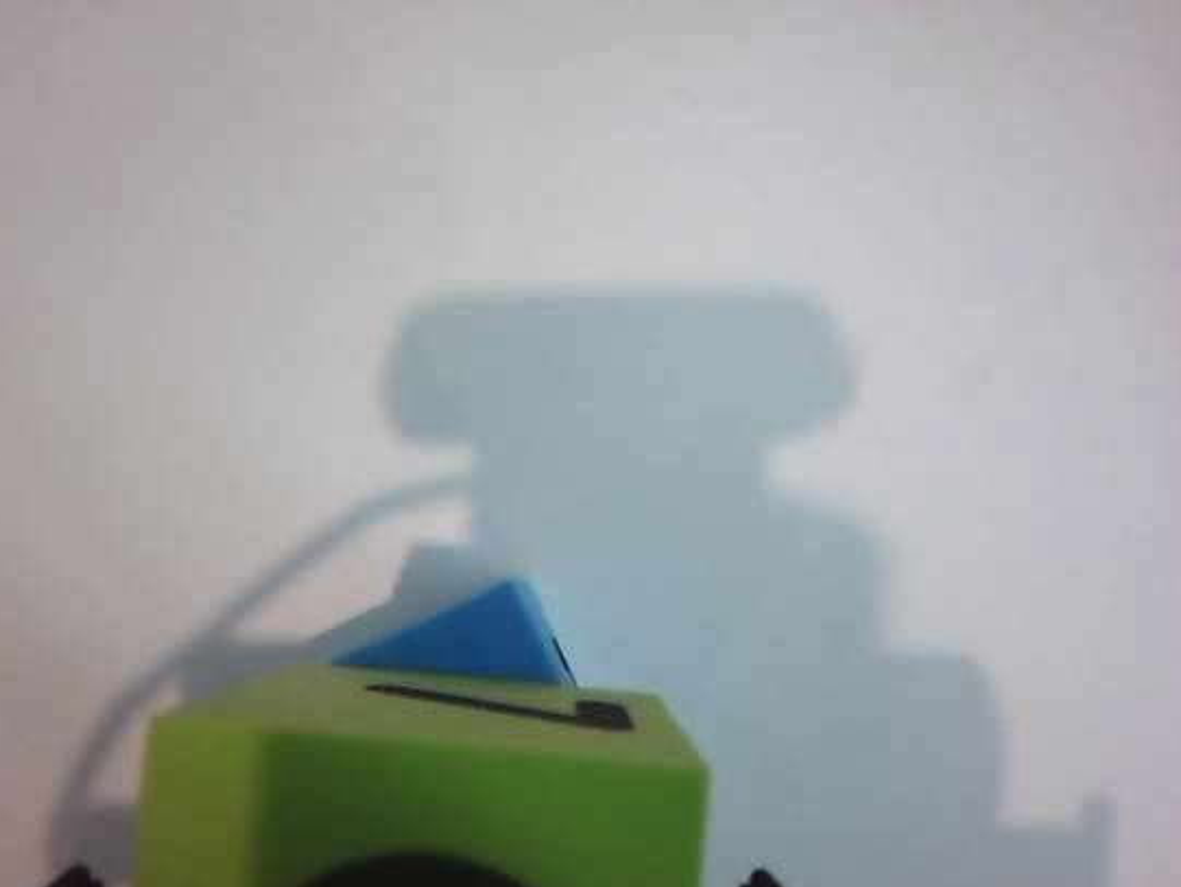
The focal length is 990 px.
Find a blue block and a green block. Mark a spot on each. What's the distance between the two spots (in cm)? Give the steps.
Blue block: pixel (494, 634), depth ≈ 15.5 cm
Green block: pixel (387, 857), depth ≈ 8.3 cm
Difference across the image ≈ 1.3 cm
Depth difference = 15.5 − 8.3 = 7.2 cm
Total distance = √(difference across the image² + depth difference²) = √(1.3² + 7.2²) = 7.3 cm
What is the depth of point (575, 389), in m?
0.190
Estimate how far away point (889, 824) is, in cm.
18.1
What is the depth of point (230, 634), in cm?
19.2
